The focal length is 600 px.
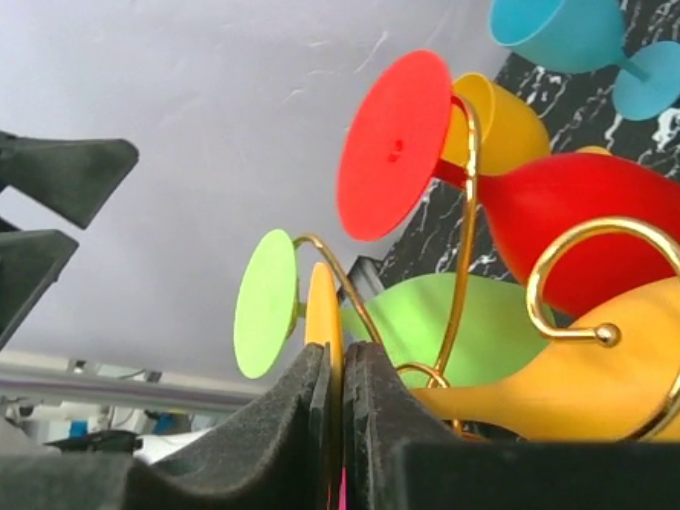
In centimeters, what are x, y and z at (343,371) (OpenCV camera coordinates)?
(0.1, 2.5, 12.8)

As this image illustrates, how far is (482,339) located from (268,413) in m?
0.261

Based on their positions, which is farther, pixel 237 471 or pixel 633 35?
pixel 633 35

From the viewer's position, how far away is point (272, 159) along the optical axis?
2.481 ft

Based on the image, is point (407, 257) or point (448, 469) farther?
point (407, 257)

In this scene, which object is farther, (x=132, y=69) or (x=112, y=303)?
(x=112, y=303)

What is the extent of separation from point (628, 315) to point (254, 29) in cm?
59.1

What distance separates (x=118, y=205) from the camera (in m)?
0.736

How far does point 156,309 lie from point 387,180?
0.672 meters

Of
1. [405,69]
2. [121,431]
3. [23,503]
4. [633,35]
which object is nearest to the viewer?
[23,503]

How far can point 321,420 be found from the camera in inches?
4.11

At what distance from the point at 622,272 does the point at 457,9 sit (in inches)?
21.12

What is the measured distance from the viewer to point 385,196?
0.750ft

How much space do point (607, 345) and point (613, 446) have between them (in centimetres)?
13.2

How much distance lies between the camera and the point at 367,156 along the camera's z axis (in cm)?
24.9

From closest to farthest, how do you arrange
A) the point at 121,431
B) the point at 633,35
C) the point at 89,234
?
the point at 633,35
the point at 121,431
the point at 89,234

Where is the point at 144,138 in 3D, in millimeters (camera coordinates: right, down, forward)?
(-221, -132, 698)

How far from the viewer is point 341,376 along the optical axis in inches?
5.01

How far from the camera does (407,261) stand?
795mm

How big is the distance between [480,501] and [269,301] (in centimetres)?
27.2

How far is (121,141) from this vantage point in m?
0.359

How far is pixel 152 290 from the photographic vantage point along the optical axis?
81.9 centimetres

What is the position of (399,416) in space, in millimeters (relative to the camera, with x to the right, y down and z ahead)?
(9, 25, 91)
